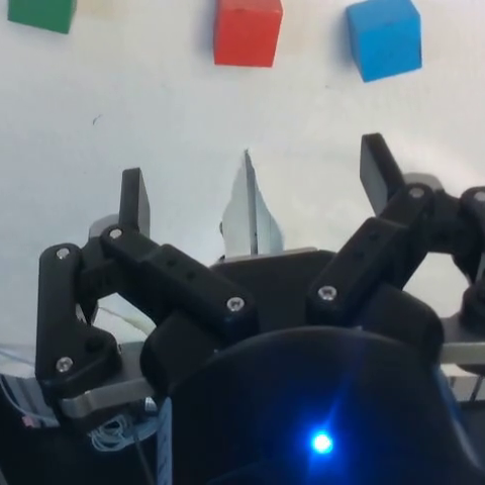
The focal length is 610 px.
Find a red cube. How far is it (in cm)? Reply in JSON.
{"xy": [247, 29], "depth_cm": 49.4}
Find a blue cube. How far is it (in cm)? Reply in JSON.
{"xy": [383, 25], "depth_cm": 49.0}
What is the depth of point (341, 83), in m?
0.579
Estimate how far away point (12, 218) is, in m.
0.702
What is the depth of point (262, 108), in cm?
59.9
